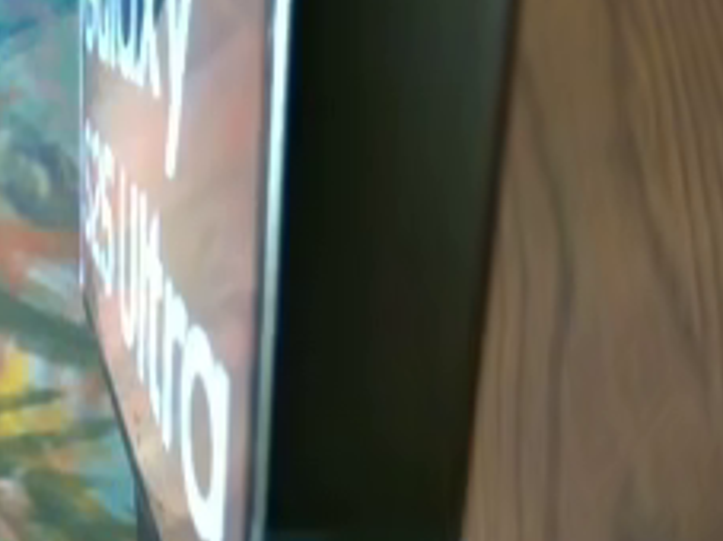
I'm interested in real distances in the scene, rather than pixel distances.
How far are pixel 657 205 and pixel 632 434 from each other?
0.336 feet

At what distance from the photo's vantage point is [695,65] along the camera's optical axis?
18.80 inches

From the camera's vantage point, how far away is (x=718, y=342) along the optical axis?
390 millimetres

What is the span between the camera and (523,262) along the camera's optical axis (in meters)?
0.505

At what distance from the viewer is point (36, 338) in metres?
1.147

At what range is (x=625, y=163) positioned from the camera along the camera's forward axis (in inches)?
18.94

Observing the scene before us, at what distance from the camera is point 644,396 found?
0.404 m

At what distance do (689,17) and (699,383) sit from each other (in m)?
0.191

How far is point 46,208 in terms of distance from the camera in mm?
995

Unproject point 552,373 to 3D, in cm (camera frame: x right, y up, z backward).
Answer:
(7.6, -4.3, -45.0)

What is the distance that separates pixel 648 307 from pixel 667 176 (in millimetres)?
63

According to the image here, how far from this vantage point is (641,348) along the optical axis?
0.417m

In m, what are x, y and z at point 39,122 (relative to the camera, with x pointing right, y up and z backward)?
(-0.294, 0.137, -0.917)

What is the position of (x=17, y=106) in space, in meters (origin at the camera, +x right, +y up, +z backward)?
(-0.312, 0.151, -0.906)

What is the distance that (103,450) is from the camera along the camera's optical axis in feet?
4.258

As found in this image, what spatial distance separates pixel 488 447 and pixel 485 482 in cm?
1.7

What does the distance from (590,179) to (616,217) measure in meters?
0.035
